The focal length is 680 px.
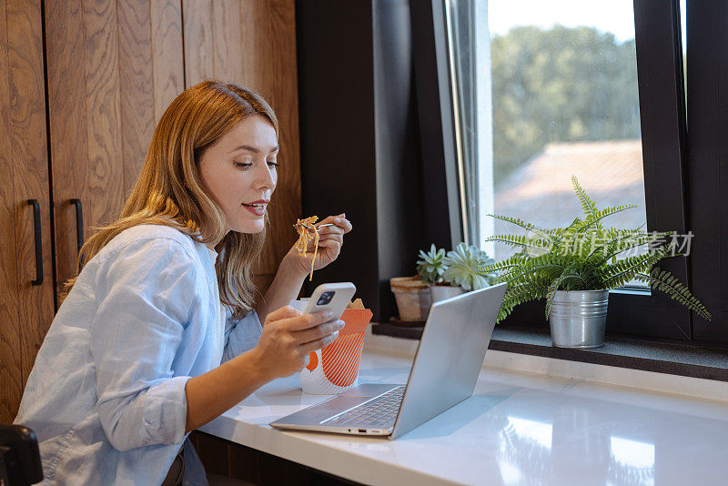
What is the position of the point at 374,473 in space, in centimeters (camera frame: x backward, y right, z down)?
(-97, 1, 33)

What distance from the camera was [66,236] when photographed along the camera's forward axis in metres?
1.60

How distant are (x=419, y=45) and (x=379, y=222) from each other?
1.81 feet

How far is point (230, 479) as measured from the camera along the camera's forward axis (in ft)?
4.72

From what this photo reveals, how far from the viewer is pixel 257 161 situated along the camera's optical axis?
134cm

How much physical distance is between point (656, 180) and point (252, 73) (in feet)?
3.73

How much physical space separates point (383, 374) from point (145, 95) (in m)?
0.93

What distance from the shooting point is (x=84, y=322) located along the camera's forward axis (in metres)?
1.14

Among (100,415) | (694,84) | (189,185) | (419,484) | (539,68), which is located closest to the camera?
(419,484)

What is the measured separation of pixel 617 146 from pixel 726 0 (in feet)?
1.30

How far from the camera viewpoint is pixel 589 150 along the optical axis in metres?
1.75

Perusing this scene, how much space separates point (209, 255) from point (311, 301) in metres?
0.40

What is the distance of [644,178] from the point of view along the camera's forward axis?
1.60m

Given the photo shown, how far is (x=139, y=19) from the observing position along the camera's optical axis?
67.7 inches

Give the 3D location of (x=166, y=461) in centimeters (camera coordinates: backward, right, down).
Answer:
(-113, -33, 37)

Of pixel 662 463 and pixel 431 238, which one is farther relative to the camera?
pixel 431 238

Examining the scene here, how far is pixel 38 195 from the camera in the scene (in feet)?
5.10

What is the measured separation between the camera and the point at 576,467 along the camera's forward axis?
936 millimetres

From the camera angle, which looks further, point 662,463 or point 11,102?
point 11,102

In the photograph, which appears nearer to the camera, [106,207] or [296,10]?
[106,207]

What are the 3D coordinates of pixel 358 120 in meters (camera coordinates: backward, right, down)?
(-1.98, -0.02, -0.36)

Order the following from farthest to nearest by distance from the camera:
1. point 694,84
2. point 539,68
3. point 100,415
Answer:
point 539,68, point 694,84, point 100,415

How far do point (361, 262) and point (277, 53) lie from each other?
685 mm
